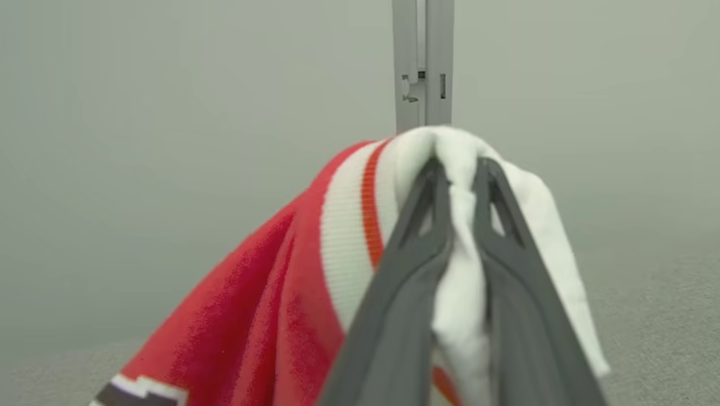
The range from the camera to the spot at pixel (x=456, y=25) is 615 millimetres.
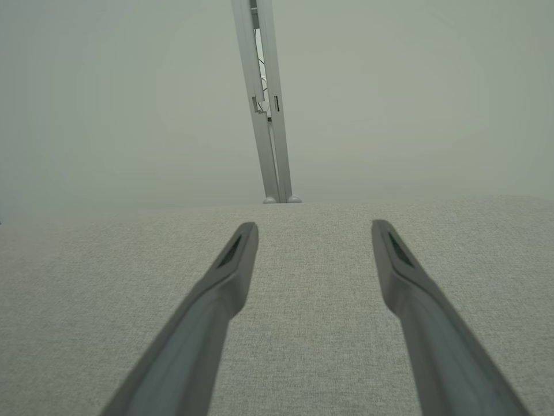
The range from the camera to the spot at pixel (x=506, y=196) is 409 millimetres.
